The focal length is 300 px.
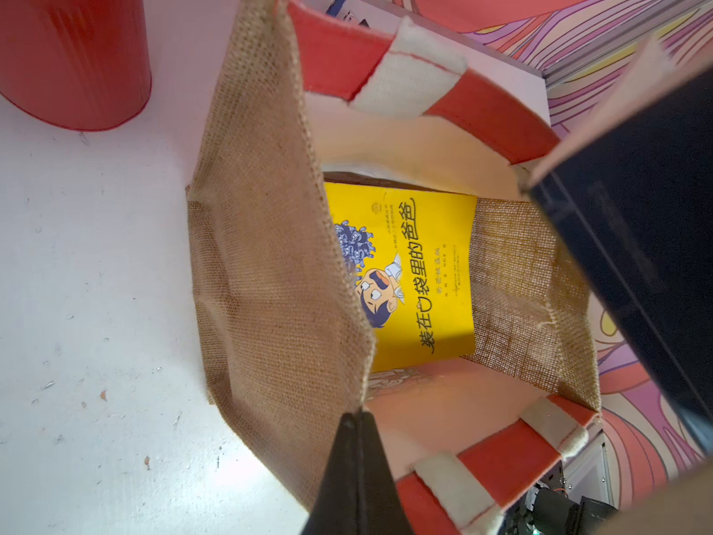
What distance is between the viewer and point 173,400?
0.856ft

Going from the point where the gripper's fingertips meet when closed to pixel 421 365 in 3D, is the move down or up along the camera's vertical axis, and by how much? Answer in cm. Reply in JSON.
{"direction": "down", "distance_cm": 3.8}

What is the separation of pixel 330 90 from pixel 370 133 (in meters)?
0.053

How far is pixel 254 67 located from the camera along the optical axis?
0.092 metres

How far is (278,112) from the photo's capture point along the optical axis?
0.093 metres

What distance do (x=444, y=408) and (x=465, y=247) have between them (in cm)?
14.4

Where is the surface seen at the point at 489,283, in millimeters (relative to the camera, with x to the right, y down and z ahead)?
(128, 14, 292)

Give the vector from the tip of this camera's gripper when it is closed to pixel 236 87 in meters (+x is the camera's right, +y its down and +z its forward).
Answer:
(-0.041, -0.108, 0.007)

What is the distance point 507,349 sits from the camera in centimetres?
29.3

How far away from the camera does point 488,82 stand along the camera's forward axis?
0.423 ft

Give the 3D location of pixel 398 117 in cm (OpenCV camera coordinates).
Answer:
(2.0, -6.7, 14.1)

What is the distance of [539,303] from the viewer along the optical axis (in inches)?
9.94

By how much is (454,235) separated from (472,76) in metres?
0.183

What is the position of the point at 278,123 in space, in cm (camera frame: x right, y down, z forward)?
(-2.5, -4.3, 9.5)

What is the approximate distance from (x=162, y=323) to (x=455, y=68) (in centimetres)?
27.9

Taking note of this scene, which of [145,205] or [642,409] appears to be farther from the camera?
[642,409]

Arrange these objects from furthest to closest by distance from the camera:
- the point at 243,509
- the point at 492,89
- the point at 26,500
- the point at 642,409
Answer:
1. the point at 642,409
2. the point at 243,509
3. the point at 26,500
4. the point at 492,89

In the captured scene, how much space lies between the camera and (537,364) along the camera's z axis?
27.4 cm

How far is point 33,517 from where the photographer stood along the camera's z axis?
8.39 inches

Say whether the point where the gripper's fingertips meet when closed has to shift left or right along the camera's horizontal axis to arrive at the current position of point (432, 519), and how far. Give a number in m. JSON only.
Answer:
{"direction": "right", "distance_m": 0.037}

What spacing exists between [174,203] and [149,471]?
214 mm

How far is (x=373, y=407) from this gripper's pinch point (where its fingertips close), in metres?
0.141

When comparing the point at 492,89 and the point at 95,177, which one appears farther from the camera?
the point at 95,177

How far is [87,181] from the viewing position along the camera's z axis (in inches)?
9.38

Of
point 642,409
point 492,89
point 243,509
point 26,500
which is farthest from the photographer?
point 642,409

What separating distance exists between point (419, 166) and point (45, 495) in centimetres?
35.5

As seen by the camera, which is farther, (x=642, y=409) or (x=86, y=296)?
(x=642, y=409)
